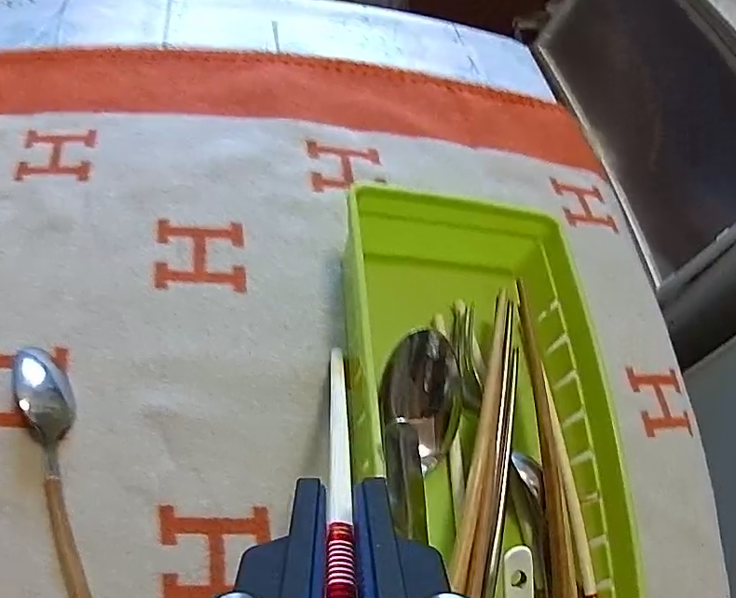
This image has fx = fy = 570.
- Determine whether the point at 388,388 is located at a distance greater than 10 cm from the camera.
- yes
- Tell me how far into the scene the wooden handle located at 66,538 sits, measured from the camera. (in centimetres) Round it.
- 19 cm
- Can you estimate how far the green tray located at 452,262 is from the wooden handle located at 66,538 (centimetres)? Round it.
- 24 cm
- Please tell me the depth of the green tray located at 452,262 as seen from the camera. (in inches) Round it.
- 13 in
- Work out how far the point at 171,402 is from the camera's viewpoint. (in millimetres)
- 238 mm
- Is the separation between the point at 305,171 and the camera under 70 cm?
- yes
